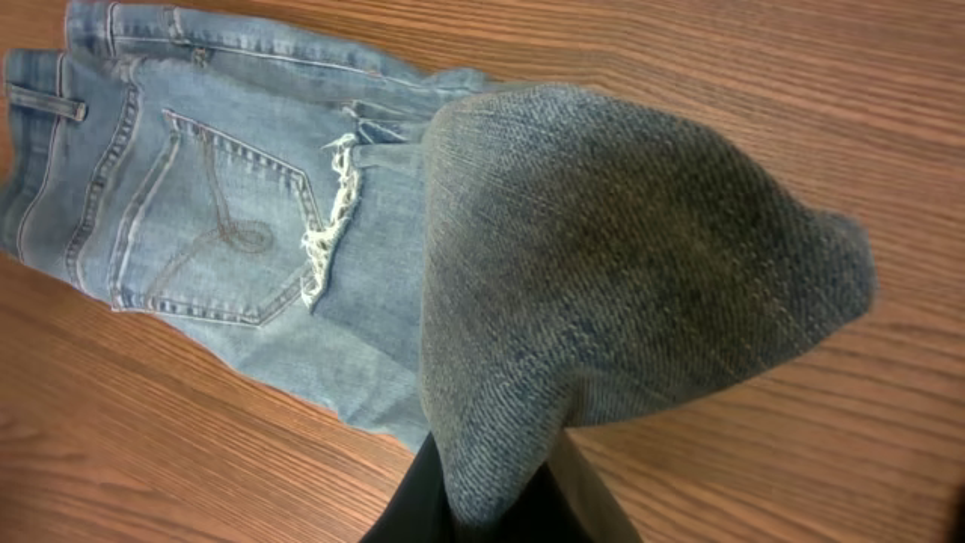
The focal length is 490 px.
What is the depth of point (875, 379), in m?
0.25
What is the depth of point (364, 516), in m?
0.33
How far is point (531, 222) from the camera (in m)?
0.07
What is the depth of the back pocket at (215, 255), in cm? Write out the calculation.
True size ≈ 12.4 cm
Edge pixels: (195, 317), (252, 148)
Apparent size = √((252 - 195)² + (317 - 148)²) = 178 px
Distance = focal length × true size / apparent size = 490 × 12.4 / 178 = 34.1 cm
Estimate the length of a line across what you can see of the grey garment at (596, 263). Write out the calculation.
True size ≈ 5.7 cm
Edge pixels: (500, 92), (676, 405)
Apparent size = √((676 - 500)² + (405 - 92)²) = 359 px
